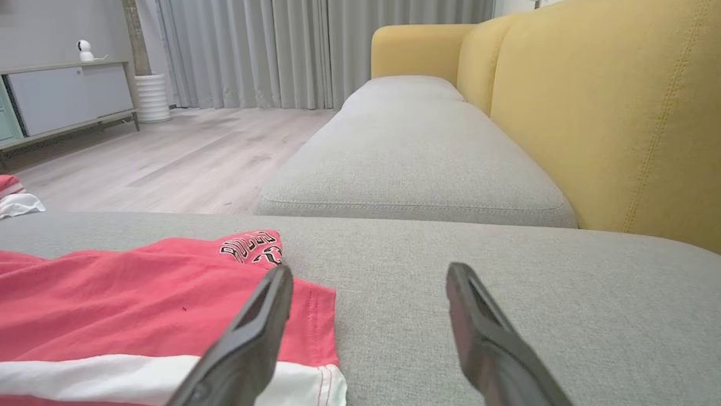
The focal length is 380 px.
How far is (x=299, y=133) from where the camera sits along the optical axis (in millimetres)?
2758

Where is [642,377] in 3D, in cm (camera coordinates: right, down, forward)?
(17.6, 10.8, 22.2)

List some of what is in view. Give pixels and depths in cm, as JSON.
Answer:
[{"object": "black lettering", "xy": [250, 247], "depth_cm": 31.2}, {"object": "yellow backrest", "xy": [643, 91], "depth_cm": 53.3}]

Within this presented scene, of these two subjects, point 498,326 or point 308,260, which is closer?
point 498,326

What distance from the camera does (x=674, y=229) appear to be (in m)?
0.535

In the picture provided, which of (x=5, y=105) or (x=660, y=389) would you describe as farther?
(x=5, y=105)

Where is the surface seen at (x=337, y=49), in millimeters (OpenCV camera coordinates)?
(-204, -1386, 3645)

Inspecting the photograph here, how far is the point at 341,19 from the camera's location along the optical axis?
355.6 cm

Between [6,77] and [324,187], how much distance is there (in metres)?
2.228

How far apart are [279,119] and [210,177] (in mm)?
1494

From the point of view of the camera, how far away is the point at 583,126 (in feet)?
2.261

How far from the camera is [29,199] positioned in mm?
578

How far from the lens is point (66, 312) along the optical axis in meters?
0.228

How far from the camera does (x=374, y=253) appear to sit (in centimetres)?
36.5

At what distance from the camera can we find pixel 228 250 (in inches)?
11.59

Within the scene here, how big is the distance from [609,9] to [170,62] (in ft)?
13.165

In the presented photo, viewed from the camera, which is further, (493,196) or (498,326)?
(493,196)

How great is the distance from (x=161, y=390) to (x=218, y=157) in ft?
7.148
